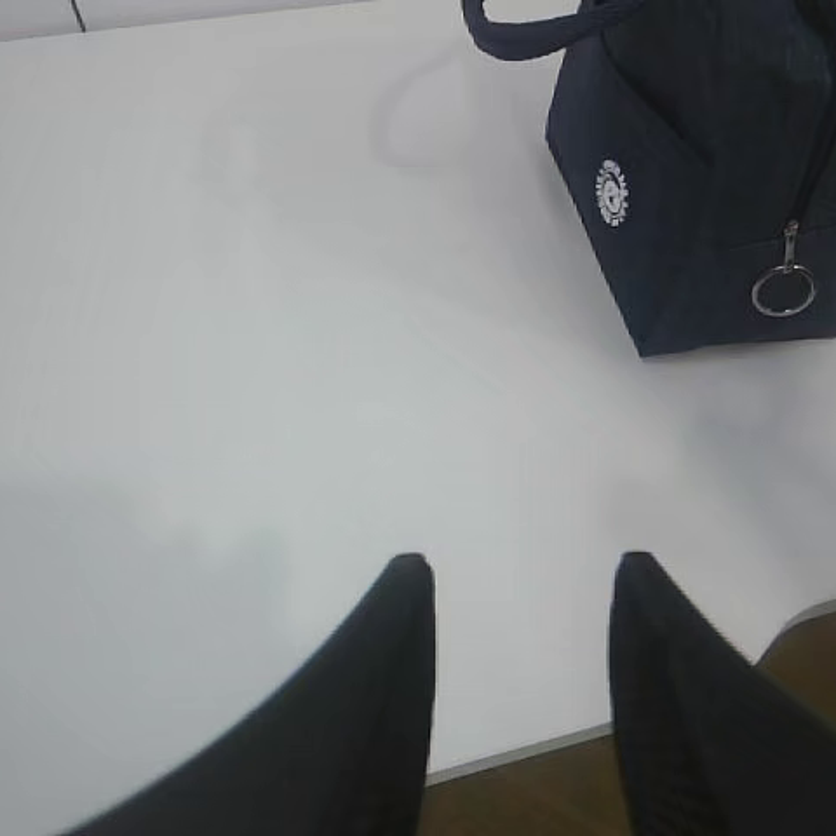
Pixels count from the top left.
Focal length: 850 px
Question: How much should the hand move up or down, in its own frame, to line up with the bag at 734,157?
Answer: 3.9 cm up

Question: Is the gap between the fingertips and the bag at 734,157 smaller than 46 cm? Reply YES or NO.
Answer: YES

